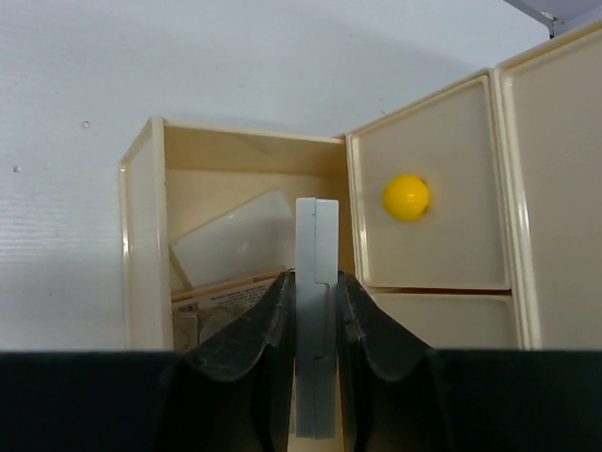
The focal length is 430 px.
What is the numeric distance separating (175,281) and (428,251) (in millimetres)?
129

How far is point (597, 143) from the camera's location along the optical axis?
0.117 metres

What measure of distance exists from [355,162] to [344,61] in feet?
0.490

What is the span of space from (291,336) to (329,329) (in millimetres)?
24

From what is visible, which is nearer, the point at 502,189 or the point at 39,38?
the point at 502,189

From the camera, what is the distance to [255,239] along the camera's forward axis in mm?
251

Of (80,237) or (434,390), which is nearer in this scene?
(434,390)

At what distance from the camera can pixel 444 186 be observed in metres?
0.162

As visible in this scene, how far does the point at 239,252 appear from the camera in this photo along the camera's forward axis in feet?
0.801

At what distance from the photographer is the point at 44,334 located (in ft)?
0.665

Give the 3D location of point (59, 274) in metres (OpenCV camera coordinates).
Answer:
(-0.115, 0.023, 0.208)

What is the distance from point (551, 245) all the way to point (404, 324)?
71 millimetres

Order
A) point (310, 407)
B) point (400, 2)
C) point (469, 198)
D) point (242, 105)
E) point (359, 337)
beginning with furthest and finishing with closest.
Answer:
point (400, 2)
point (242, 105)
point (469, 198)
point (310, 407)
point (359, 337)

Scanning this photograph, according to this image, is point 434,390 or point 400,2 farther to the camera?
point 400,2

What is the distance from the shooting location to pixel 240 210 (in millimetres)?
252

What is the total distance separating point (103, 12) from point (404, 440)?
261mm

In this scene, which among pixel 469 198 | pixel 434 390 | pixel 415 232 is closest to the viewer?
pixel 434 390

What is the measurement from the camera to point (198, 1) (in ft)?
0.859

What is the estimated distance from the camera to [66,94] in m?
0.218

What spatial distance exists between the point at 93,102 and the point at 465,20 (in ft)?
1.166

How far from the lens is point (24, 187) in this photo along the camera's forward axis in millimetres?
204

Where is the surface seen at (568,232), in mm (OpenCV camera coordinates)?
(79, 2, 124)

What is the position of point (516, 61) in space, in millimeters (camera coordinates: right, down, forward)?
(70, -53, 136)
